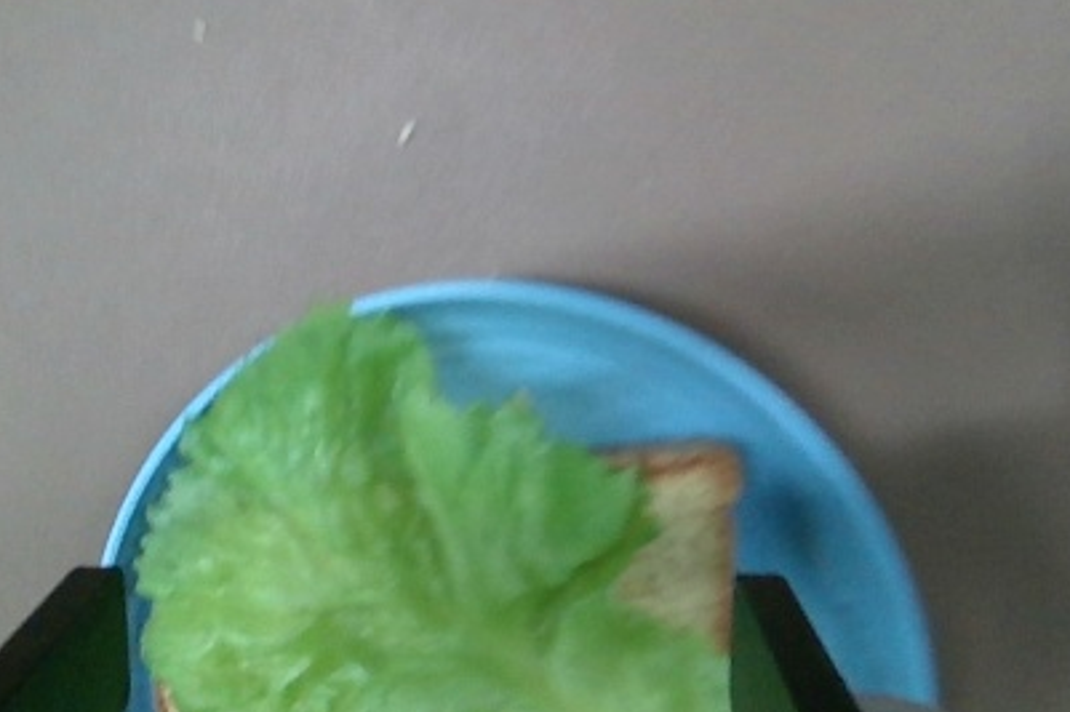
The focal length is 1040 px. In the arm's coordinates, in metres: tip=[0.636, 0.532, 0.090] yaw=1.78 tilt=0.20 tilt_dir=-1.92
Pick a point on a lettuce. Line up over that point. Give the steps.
Lettuce: pixel (380, 566)
Spot straight below the gripper: (502, 495)
Offset right in the picture ≈ -0.025 m
Offset up in the picture ≈ -0.014 m
Picture right, in the arm's axes = (cos(yaw), sin(yaw)) = (cos(1.78), sin(1.78)) = (-0.208, 0.978)
Picture up, in the arm's axes = (-sin(yaw), cos(yaw)) = (-0.978, -0.208)
Move = offset right * picture right + offset up * picture up = -0.025 * (-0.208, 0.978) + (-0.014) * (-0.978, -0.208) = (0.019, -0.022) m
New position = tip + move = (0.636, 0.532) + (0.019, -0.022) = (0.655, 0.510) m
Length of the move = sqrt(0.019^2 + (-0.022)^2) = 0.029 m
Lined up already (within 0.02 m)? 0.029 >= 0.02, so no
